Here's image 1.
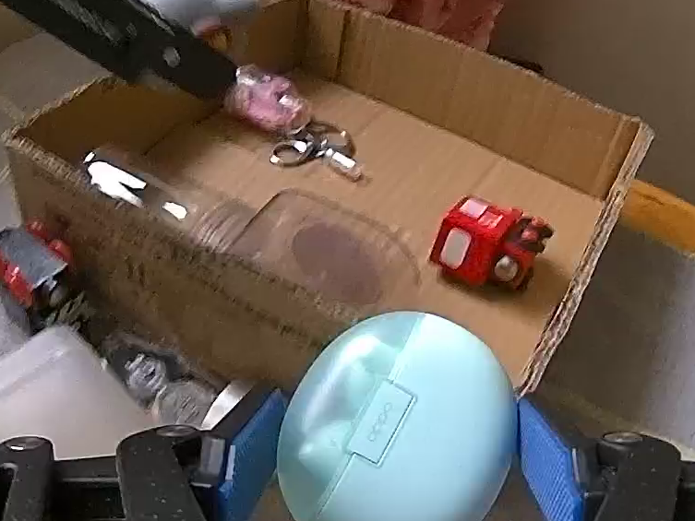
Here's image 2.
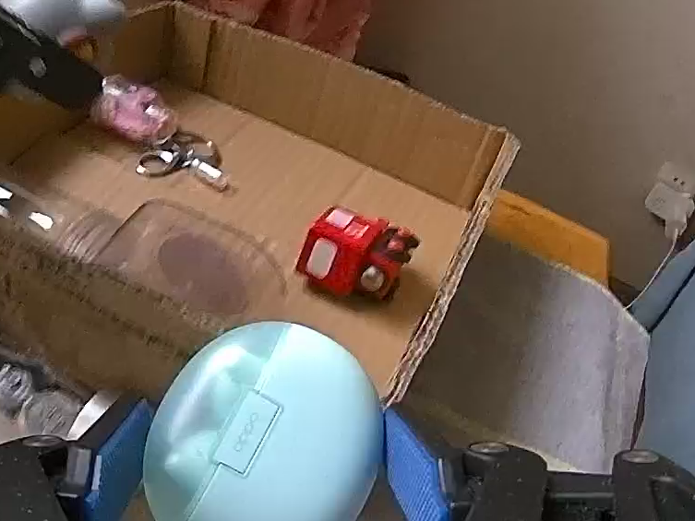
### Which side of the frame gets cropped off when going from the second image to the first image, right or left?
right

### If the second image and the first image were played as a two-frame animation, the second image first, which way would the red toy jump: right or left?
right

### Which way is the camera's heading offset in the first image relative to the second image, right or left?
left

